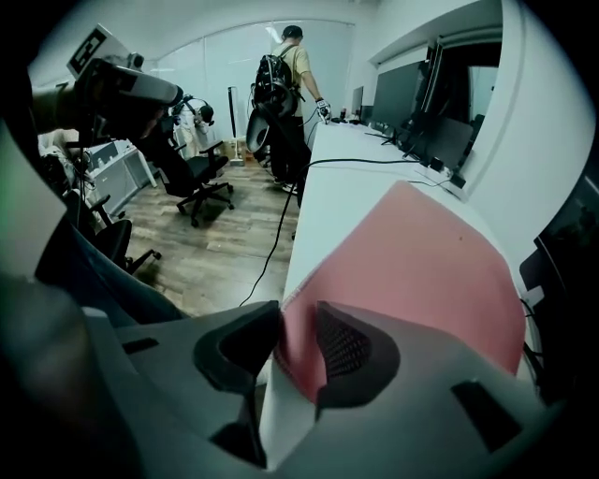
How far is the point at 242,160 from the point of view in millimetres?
2186

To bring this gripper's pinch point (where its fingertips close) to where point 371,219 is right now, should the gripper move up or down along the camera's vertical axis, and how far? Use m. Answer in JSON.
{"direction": "up", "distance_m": 0.078}

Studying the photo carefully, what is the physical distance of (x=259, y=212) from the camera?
1.376m

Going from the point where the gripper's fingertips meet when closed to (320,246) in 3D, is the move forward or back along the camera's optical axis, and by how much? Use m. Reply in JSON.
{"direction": "forward", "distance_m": 0.064}

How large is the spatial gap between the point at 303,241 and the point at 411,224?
0.191m

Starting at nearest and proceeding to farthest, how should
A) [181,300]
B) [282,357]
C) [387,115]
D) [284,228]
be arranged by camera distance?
[282,357] < [387,115] < [181,300] < [284,228]

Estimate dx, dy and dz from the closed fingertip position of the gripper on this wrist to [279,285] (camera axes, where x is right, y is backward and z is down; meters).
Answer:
(-0.124, -0.802, 0.287)

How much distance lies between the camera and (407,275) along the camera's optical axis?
144 mm

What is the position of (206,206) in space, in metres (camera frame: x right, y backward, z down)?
(-1.048, -1.423, -0.325)

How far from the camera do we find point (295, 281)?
0.140 m

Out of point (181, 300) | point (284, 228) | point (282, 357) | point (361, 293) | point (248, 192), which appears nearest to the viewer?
point (282, 357)

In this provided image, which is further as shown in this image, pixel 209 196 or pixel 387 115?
pixel 209 196

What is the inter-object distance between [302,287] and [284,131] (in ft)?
2.020

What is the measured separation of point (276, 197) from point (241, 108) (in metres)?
1.881

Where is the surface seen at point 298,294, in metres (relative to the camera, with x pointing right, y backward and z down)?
(-0.001, -0.127, 0.056)

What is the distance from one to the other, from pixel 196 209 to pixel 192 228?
206 millimetres

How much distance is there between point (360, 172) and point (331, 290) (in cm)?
32.0

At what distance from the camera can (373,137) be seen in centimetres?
76.5

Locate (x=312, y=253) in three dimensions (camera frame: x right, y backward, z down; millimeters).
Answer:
(15, -164, 21)

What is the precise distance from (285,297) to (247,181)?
198.6 centimetres

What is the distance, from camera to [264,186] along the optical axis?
5.602 feet

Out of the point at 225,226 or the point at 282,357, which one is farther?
the point at 225,226

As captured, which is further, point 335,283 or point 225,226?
point 225,226

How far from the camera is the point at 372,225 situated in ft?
0.650

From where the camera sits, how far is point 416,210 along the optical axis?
0.778 feet

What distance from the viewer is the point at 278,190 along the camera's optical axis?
165.8 centimetres

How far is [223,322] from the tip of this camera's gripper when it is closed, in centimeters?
5.7
